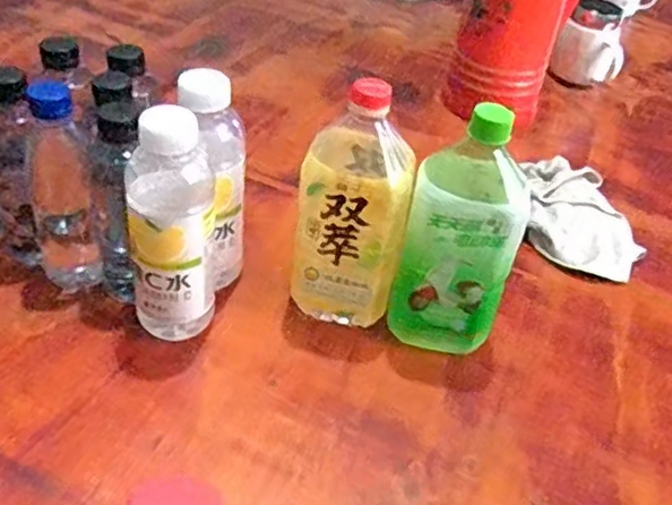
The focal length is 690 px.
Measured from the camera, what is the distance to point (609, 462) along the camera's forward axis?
1.769 feet

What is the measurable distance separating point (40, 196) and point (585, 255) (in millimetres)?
530

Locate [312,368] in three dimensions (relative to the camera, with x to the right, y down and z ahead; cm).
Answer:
(-1.9, 9.7, 58.0)

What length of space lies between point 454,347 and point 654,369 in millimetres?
188

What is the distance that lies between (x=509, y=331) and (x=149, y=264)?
1.072 ft

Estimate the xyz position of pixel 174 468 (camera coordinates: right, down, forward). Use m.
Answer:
(-0.115, 0.154, 0.495)

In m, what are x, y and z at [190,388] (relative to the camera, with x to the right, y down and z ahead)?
(-0.116, 0.109, 0.551)

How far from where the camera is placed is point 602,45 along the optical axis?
3.340ft

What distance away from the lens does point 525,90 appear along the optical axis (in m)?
0.919

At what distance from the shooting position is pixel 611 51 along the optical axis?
102.0 centimetres

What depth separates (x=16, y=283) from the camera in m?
0.618

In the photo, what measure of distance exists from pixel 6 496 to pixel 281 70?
0.694 m

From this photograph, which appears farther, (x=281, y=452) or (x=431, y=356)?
(x=431, y=356)

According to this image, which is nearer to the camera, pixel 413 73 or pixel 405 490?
pixel 405 490

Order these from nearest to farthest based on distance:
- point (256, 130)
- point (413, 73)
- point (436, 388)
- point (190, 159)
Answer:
point (190, 159), point (436, 388), point (256, 130), point (413, 73)

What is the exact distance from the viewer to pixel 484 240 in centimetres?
52.2

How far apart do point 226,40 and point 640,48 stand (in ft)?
2.393

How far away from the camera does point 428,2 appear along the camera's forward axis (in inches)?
49.15

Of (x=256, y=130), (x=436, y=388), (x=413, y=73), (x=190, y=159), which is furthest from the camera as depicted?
(x=413, y=73)

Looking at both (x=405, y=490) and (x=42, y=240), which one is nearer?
(x=405, y=490)

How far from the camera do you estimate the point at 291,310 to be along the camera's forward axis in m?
0.626

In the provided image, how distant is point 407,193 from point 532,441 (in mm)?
219

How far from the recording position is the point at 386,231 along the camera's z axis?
0.551 meters
